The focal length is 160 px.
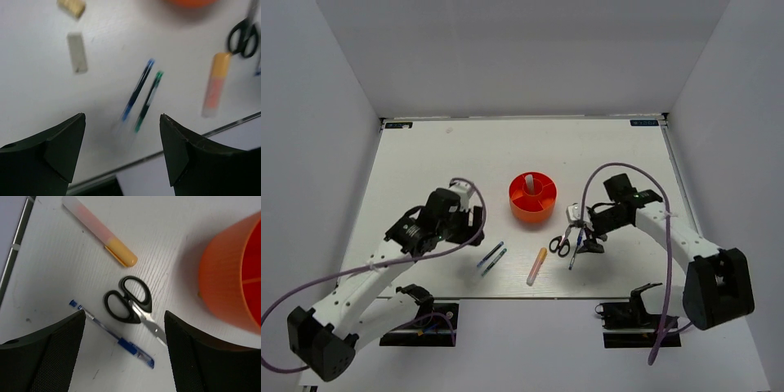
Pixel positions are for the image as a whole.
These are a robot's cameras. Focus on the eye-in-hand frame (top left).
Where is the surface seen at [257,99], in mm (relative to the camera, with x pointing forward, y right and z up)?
(329, 271, 0)

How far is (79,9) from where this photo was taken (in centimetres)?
22.6

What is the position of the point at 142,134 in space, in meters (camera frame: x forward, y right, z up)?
(0.296, 0.028, -0.064)

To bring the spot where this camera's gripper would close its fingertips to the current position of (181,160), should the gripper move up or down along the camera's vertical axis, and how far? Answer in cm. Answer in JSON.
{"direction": "down", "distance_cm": 1.7}

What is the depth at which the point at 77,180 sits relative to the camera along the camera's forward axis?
291 mm

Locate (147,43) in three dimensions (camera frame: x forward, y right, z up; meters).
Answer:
(0.263, 0.033, 0.092)

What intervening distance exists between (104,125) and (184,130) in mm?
195

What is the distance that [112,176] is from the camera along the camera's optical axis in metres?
0.30

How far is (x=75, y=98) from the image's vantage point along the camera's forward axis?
260mm

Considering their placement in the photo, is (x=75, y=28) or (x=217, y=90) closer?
(x=75, y=28)

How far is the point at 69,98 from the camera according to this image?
258mm

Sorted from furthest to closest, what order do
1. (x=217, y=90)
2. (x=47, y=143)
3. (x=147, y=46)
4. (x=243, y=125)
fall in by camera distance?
(x=243, y=125) > (x=217, y=90) > (x=147, y=46) > (x=47, y=143)

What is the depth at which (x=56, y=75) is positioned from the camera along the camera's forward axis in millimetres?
248

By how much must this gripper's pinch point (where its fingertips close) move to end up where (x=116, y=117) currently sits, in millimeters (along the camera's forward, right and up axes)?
(130, -13, -14)

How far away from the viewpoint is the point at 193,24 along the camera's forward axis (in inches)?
10.69

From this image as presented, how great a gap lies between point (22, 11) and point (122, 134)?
24.2cm

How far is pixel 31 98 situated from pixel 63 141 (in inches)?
7.24

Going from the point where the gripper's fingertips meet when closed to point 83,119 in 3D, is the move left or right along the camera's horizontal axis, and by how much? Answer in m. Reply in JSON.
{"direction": "left", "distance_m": 0.035}

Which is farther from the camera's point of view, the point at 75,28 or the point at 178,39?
the point at 178,39

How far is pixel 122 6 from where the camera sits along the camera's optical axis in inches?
9.63

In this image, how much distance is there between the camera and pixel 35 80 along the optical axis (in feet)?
0.80

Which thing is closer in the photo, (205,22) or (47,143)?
(47,143)

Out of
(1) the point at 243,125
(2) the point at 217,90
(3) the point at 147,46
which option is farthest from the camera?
(1) the point at 243,125

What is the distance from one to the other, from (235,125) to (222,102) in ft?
0.21

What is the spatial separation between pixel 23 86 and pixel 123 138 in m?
0.18

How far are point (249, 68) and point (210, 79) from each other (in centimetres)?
8.7

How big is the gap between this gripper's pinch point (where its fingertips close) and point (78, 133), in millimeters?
40
